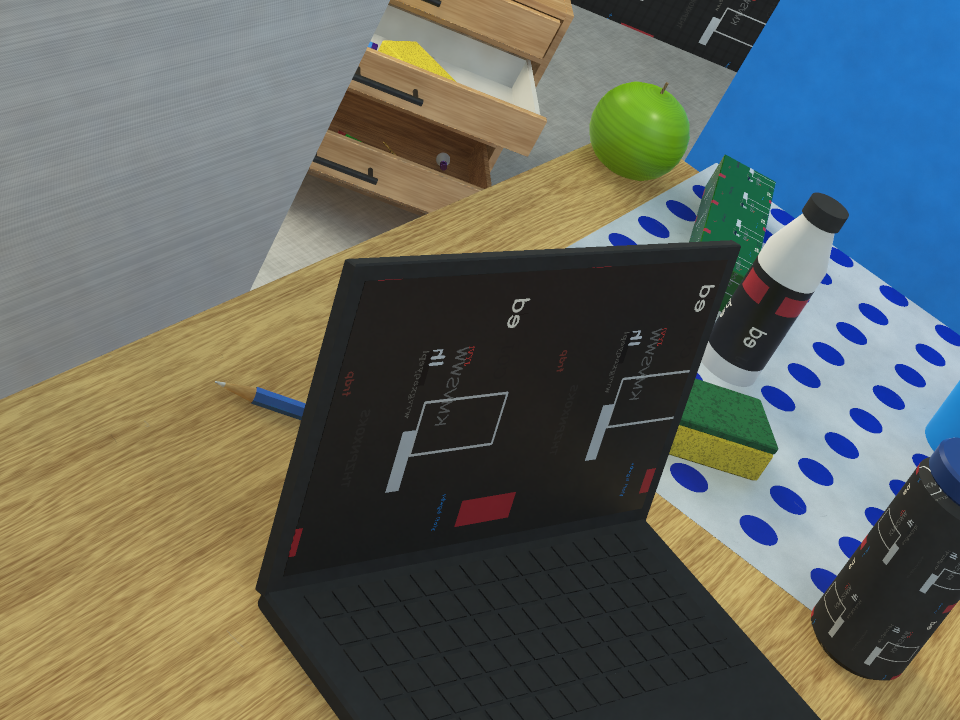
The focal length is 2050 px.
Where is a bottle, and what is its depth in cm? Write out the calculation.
Pixel: (773, 293)
Opposite edges: (749, 270), (804, 306)
Span in pixels = √((804 - 749)² + (306 - 270)²) = 66 px
Actual span ≈ 4.7 cm
Depth = focal length · actual span / span in pixels = 2050 · 4.7 / 66 = 146.0 cm
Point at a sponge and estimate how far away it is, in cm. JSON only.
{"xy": [725, 431], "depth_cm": 135.8}
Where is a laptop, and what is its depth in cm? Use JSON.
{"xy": [507, 495], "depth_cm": 115.7}
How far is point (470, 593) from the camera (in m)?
1.128
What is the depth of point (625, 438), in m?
1.212
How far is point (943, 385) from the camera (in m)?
1.641
